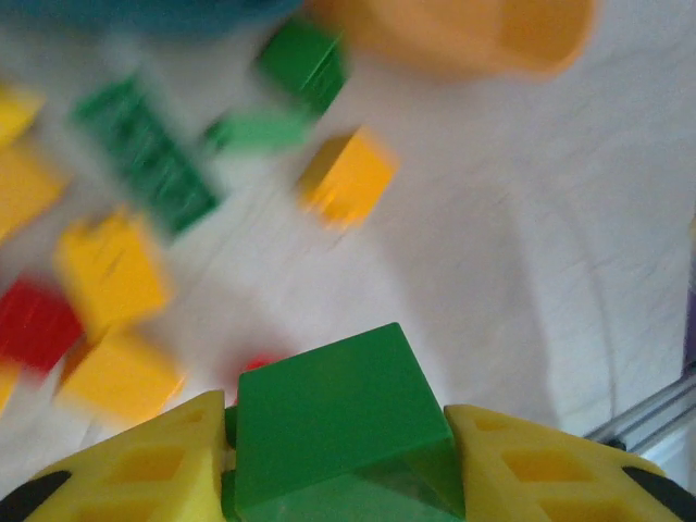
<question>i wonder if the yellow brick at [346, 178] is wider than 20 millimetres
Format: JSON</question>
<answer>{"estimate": true}</answer>
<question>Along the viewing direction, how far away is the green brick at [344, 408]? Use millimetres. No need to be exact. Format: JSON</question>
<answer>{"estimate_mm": 74}</answer>
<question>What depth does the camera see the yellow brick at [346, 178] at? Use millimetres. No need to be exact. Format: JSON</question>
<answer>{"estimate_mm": 213}</answer>
